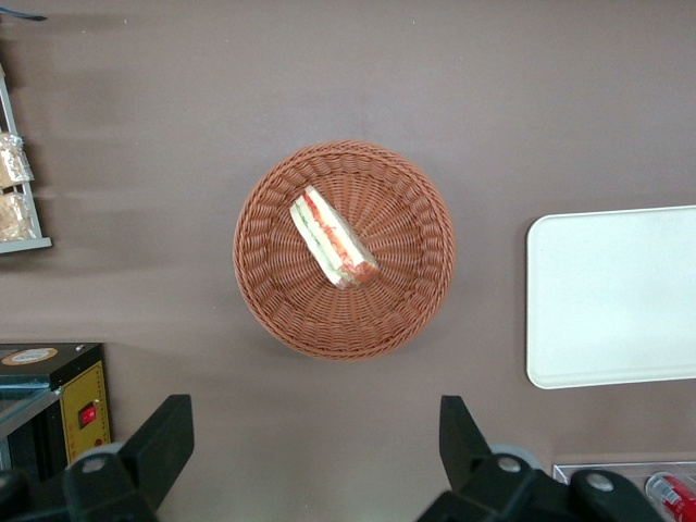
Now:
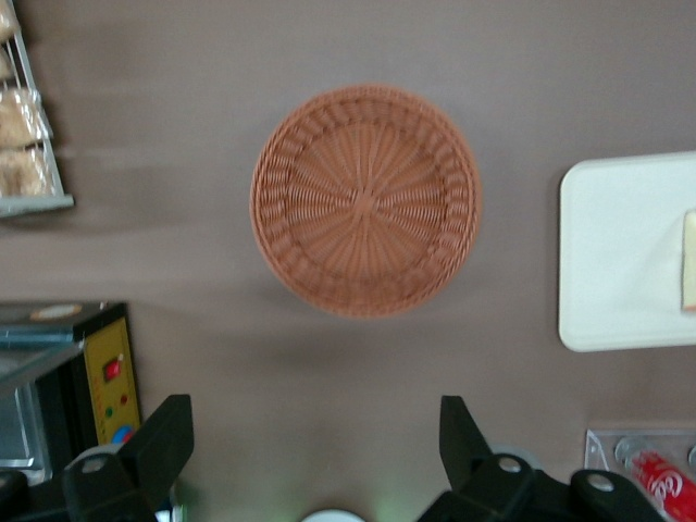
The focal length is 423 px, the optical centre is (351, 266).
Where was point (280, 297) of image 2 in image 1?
[260, 339]
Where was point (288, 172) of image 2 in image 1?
[271, 219]
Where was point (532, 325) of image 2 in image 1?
[502, 365]
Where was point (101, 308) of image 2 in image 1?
[77, 351]
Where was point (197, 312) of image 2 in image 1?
[176, 353]
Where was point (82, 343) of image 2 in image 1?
[58, 390]
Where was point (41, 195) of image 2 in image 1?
[19, 238]
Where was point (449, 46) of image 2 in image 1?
[425, 105]
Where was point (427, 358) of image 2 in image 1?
[404, 397]
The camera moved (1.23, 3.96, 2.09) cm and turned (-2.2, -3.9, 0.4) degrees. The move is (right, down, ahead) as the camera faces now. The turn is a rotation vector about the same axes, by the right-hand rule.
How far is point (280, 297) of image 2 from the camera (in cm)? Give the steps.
Match in image 1: (260, 339)
Lens distortion: small
Corrected for the turn = (260, 339) rotated by (2.2, 3.9, -0.4) degrees = (291, 322)
Parallax in y = 322 - 297 = 25 px
Pixels from centre = 322 - 266 = 56 px
Depth = (focal length · move down - pixels from centre · move ahead) / parallax = (423 · 3.96 - 56 · 2.09) / 25 = (1675.08 - 117.04) / 25 = 1558.04 / 25 = 62.3 cm
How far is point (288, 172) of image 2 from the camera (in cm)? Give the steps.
Match in image 1: (271, 219)
Lens distortion: small
Corrected for the turn = (271, 219) rotated by (2.2, 3.9, -0.4) degrees = (300, 204)
Parallax in y = 204 - 172 = 32 px
Pixels from centre = 204 - 266 = -62 px
Depth = (focal length · move down - pixels from centre · move ahead) / parallax = (423 · 3.96 - (-62) · 2.09) / 32 = (1675.08 - (-129.58)) / 32 = 1804.66 / 32 = 56.4 cm
